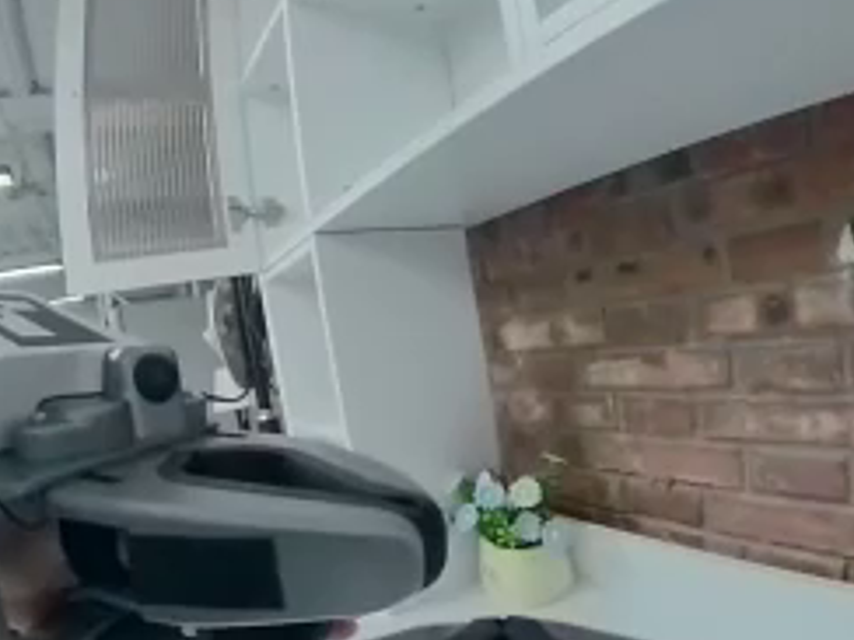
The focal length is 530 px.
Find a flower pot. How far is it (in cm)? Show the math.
Pixel: (519, 578)
Opposite edges: (481, 577), (572, 577)
Size in the image = 572 - 481 = 91 px
True size ≈ 11.8 cm
Distance from the camera = focal length * true size / size in the image = 530 * 11.8 / 91 = 68.7 cm
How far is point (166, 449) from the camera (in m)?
0.158
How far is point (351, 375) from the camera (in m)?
0.645
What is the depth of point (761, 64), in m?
0.300
